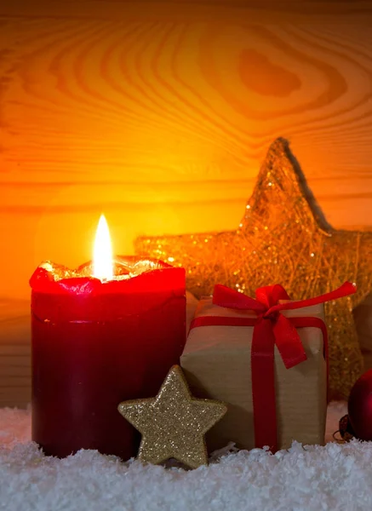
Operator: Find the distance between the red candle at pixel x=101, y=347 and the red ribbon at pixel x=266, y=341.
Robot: ~74 mm
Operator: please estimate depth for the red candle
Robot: ~425 mm
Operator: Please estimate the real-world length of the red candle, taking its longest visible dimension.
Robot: ~95 mm
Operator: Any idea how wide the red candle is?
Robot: ~65 mm
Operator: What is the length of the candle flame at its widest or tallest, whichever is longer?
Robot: ~31 mm
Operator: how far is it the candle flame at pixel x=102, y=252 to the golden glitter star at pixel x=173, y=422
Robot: ~93 mm
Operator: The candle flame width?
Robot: ~9 mm
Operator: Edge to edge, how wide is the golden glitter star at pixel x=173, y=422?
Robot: ~41 mm
